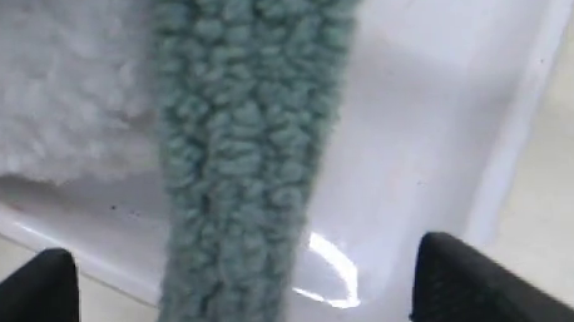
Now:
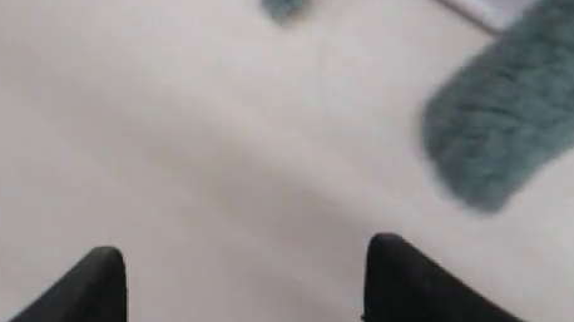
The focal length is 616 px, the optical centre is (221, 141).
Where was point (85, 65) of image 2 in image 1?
out of view
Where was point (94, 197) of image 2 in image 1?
out of view
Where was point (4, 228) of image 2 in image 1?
out of view
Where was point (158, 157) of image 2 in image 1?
out of view
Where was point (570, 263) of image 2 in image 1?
out of view
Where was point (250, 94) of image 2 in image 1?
out of view
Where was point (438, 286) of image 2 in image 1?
on the gripper
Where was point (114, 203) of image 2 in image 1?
out of view
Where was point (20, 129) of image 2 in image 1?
out of view
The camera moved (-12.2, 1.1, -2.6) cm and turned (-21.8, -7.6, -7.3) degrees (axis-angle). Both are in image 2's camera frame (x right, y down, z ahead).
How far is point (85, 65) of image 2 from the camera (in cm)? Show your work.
Match in image 1: out of view, so can't triangulate
Estimated depth ~ 24.9 cm
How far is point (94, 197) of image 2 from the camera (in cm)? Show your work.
Match in image 1: out of view, so can't triangulate
Estimated depth ~ 25.0 cm
